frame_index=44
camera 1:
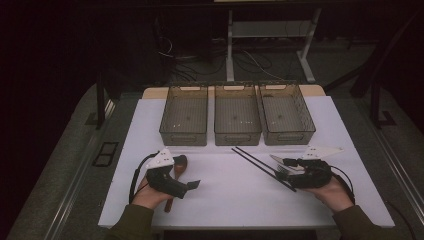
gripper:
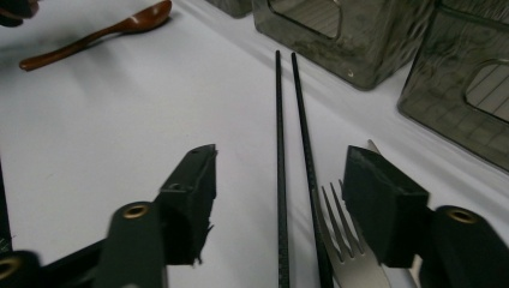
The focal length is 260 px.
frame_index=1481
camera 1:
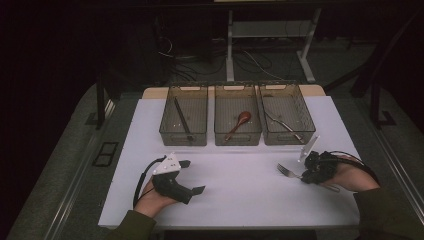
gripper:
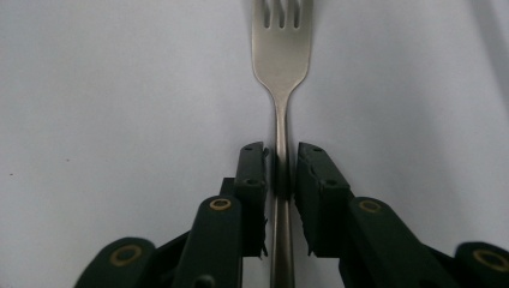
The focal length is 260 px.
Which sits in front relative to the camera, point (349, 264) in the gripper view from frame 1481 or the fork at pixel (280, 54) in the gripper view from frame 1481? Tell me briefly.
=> Going with point (349, 264) in the gripper view from frame 1481.
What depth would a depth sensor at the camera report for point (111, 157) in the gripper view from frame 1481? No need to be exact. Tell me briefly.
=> 11cm from the camera.
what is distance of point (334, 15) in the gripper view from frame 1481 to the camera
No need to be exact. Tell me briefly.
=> 11cm from the camera.
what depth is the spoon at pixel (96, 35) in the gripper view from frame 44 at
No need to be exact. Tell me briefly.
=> 30cm from the camera.
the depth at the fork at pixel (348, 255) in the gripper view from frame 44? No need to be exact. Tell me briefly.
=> It's about 14cm away.
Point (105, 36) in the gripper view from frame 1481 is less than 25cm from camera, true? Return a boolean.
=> True
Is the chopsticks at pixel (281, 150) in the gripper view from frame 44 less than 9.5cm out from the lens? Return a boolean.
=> False
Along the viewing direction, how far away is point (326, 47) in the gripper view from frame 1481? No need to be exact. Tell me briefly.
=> Roughly 10cm from the viewpoint.
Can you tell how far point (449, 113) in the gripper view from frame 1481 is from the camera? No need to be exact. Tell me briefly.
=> Roughly 11cm.
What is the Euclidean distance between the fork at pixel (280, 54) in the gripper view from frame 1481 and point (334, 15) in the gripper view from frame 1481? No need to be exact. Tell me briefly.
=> roughly 4cm
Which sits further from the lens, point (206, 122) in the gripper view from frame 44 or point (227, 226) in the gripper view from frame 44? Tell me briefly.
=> Point (206, 122) in the gripper view from frame 44 is more distant.
